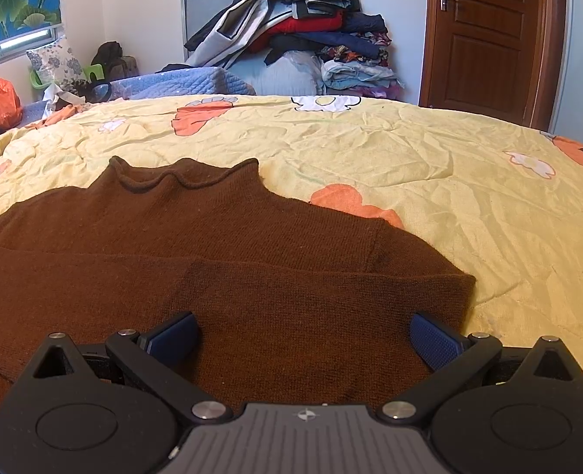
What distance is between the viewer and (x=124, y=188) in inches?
10.53

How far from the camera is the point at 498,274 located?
0.554ft

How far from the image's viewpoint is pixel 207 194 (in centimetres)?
25.0

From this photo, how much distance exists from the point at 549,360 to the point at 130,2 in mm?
3327

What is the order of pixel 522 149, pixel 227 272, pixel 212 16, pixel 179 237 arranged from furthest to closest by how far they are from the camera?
pixel 212 16 → pixel 522 149 → pixel 179 237 → pixel 227 272

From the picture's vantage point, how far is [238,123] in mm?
398

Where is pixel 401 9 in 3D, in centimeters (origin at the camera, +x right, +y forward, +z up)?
(74.5, 176.2, 159.8)

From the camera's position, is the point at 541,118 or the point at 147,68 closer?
the point at 541,118

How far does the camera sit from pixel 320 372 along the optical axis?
125mm

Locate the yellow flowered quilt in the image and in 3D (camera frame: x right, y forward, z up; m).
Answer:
(462, 192), at (0.143, 0.244, 0.038)

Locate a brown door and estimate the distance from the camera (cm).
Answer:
(483, 35), 168.1 cm

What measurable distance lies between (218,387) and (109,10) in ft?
11.249

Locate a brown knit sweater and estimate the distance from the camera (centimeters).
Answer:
[231, 262], 18.0 centimeters

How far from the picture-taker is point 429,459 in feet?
0.134

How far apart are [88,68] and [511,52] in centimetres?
339.3

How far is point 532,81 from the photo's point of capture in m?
1.698

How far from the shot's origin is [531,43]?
157.5 centimetres

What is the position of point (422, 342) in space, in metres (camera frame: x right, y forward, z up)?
(0.053, 0.119, -0.043)

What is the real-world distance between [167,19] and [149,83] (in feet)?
6.691

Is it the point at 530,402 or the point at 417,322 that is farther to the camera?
the point at 417,322
